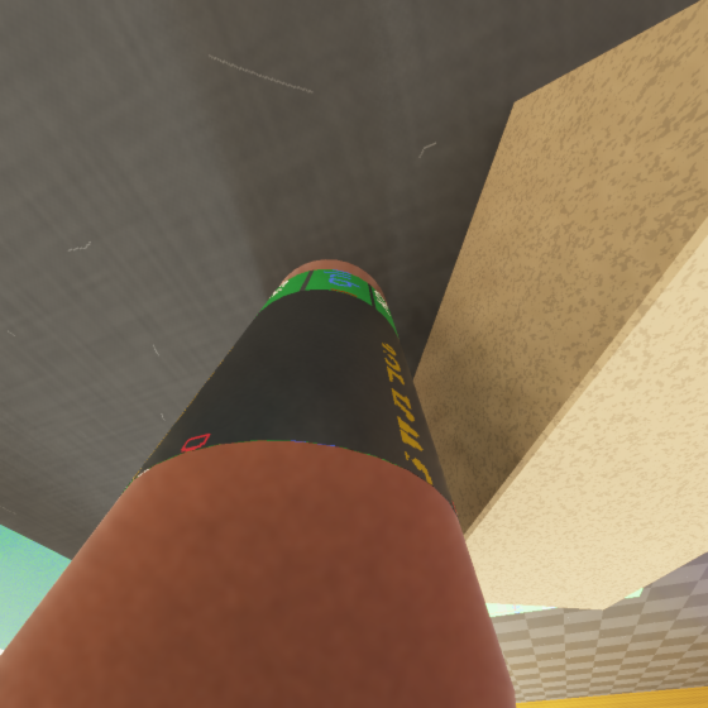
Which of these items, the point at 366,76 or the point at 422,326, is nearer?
the point at 366,76

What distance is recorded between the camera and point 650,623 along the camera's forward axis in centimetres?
32.6

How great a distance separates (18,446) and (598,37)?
11.77 inches

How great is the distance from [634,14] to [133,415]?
0.23 meters

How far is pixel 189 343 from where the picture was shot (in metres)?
0.12

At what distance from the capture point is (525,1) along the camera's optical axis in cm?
6.9

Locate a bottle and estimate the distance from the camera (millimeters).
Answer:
(277, 540), 20 millimeters

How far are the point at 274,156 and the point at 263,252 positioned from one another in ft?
0.10

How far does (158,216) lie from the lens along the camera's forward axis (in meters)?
0.09

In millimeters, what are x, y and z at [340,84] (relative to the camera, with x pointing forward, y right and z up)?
(76, -4, 76)

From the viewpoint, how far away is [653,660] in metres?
0.41

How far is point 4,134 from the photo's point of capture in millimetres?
81

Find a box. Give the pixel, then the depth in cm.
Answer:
[584,333], 4.6 cm

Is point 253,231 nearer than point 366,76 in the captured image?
No

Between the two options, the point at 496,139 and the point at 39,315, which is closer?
the point at 496,139

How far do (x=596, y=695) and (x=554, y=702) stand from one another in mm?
84

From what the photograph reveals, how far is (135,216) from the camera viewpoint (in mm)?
93

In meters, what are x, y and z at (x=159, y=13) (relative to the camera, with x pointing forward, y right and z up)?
(0.069, -0.050, 0.087)

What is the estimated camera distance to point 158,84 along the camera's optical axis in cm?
7.6
